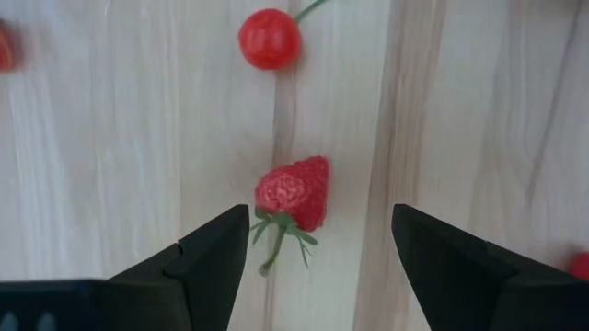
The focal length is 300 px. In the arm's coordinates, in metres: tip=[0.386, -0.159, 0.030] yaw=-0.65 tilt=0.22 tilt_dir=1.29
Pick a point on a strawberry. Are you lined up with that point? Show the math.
Strawberry: pixel (294, 195)
Where the gripper would land: (324, 210)
Offset right in the image ≈ -0.011 m
Offset up in the image ≈ 0.008 m
Image right, in the arm's axes = (cos(yaw), sin(yaw)) = (cos(-0.65), sin(-0.65)) = (0.796, -0.605)
Image up, in the arm's axes = (-sin(yaw), cos(yaw)) = (0.605, 0.796)
Move = offset right × image right + offset up × image up = -0.011 × (0.796, -0.605) + 0.008 × (0.605, 0.796) = (-0.004, 0.013) m
New position = tip + move = (0.386, -0.159) + (-0.004, 0.013) = (0.382, -0.146) m
Length of the move = √((-0.004)² + 0.013²) = 0.014 m
Lined up (within 0.02 m)? 0.014 < 0.02, so yes
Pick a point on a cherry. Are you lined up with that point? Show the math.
Cherry: pixel (270, 39)
Where the gripper would land: (324, 210)
Offset right in the image ≈ -0.021 m
Offset up in the image ≈ 0.068 m
Image right, in the arm's axes = (cos(yaw), sin(yaw)) = (cos(-0.65), sin(-0.65)) = (0.796, -0.605)
Image up, in the arm's axes = (-sin(yaw), cos(yaw)) = (0.605, 0.796)
Move = offset right × image right + offset up × image up = -0.021 × (0.796, -0.605) + 0.068 × (0.605, 0.796) = (0.024, 0.067) m
New position = tip + move = (0.386, -0.159) + (0.024, 0.067) = (0.410, -0.092) m
Length of the move = √(0.024² + 0.067²) = 0.071 m
Lined up (within 0.02 m)? 0.071 ≥ 0.02, so no
